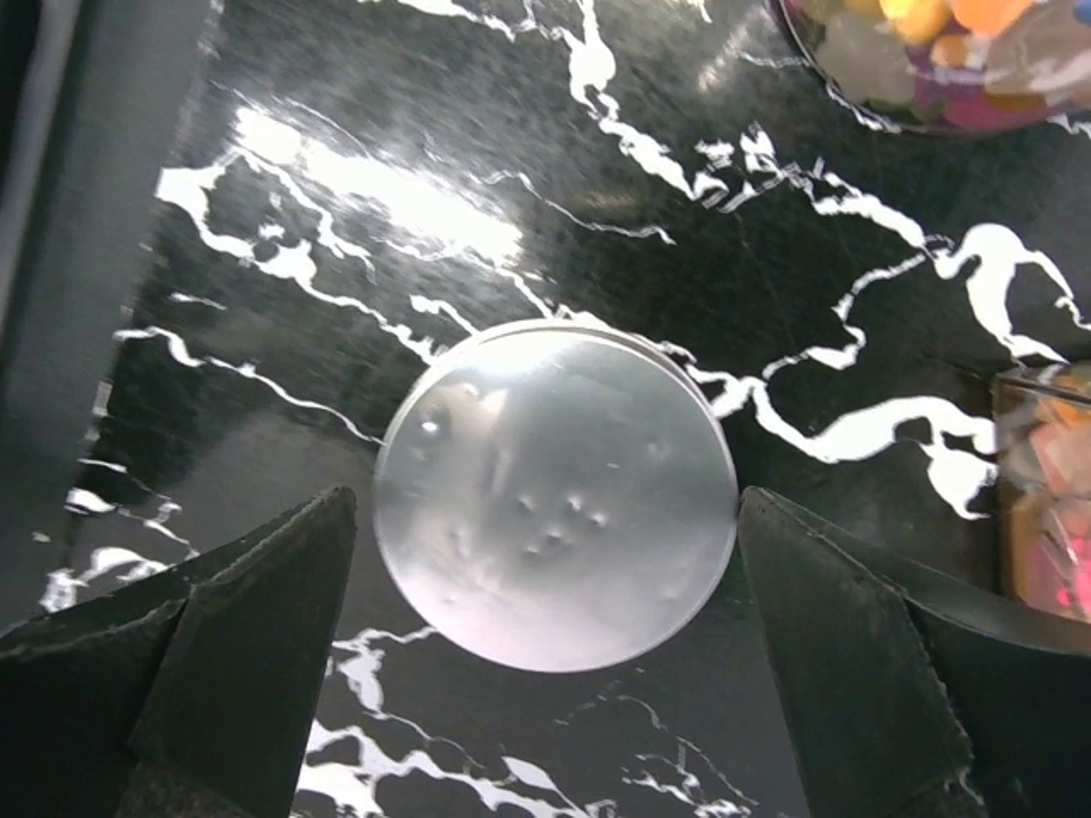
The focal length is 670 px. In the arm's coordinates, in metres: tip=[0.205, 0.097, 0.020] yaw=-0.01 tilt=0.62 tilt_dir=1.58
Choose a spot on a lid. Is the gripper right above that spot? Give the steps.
Lid: at (556, 495)
Spot straight below the gripper: (544, 503)
Error right in the image: about 0.003 m
Error up in the image: about 0.006 m
Image right, in the arm's axes = (cos(yaw), sin(yaw)) = (cos(-0.01), sin(-0.01)) = (1.000, -0.010)
Image up, in the arm's axes = (-sin(yaw), cos(yaw)) = (0.010, 1.000)
Move = error right * image right + error up * image up = 0.003 * (1.000, -0.010) + 0.006 * (0.010, 1.000) = (0.003, 0.006) m
Goal = tip + move = (0.205, 0.097) + (0.003, 0.006) = (0.208, 0.103) m
Length of the move = sqrt(0.003^2 + 0.006^2) = 0.007 m
Lined up (within 0.02 m)? 0.007 < 0.02, so yes
